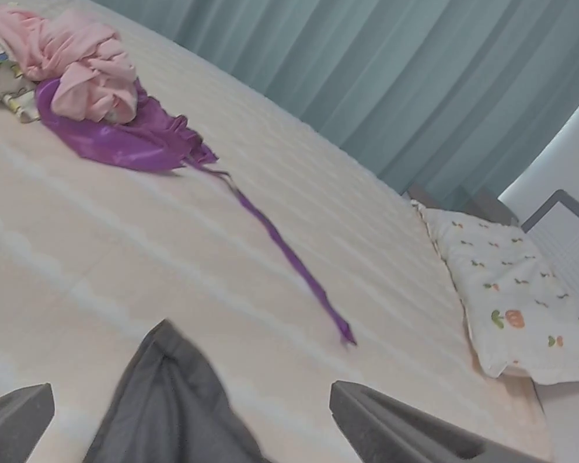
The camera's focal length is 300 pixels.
[request] Give me the depth of pixel (x=376, y=409). (in centimeters) Just the number.
[reply] 7.9
[request] What's the distance between pixel (x=368, y=269) and pixel (x=271, y=58)? (in centimeters) Just the number.
[reply] 112.1
[request] distance from camera to pixel (x=368, y=269)? (in centimeters) Just the number.
[reply] 48.8
[request] Find the distance between pixel (x=447, y=136) and the camera. (in centimeters) Just the number.
[reply] 133.8
[request] please estimate depth for pixel (x=114, y=58)
(in centimeters) Just the number.
[reply] 26.5
[request] How far away does pixel (x=271, y=58) sit from the point where this was shot? (in centimeters) Just the number.
[reply] 124.4
[request] What's the depth to pixel (x=214, y=304)? (in centimeters) Just the number.
[reply] 24.2
